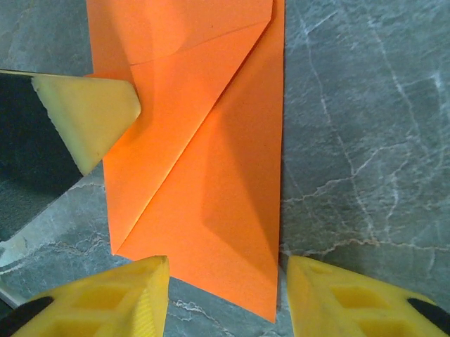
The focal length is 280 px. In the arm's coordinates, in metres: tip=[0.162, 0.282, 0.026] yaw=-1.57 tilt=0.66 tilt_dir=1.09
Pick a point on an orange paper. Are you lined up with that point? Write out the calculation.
Orange paper: pixel (193, 172)
Spot straight below the gripper: (246, 255)
Error right in the image ≈ -0.025 m
Error up in the image ≈ 0.030 m
Image right, in the arm's axes = (cos(yaw), sin(yaw)) = (cos(-1.57), sin(-1.57)) = (0.001, -1.000)
Image up, in the arm's axes = (-sin(yaw), cos(yaw)) = (1.000, 0.001)
Move = error right · image right + error up · image up = -0.025 · (0.001, -1.000) + 0.030 · (1.000, 0.001) = (0.030, 0.025) m
Goal = tip + move = (0.162, 0.282) + (0.030, 0.025) = (0.192, 0.307) m
Distance to move = √(0.030² + 0.025²) = 0.039 m
Lined up (within 0.02 m)? 0.039 ≥ 0.02, so no
